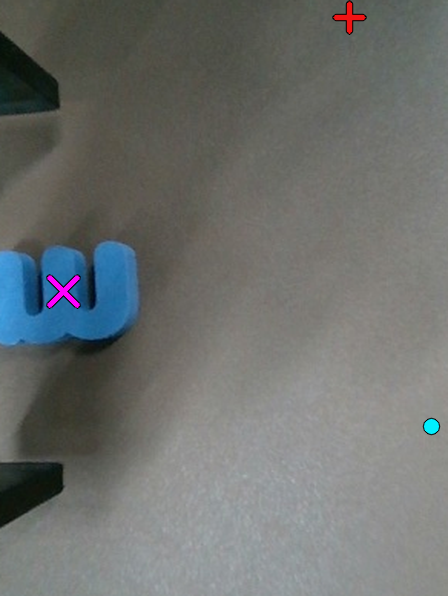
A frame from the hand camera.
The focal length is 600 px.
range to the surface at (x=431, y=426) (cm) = 14.0
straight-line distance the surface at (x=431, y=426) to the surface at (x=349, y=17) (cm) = 10.4
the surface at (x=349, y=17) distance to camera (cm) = 15.0
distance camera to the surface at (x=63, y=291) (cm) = 15.0
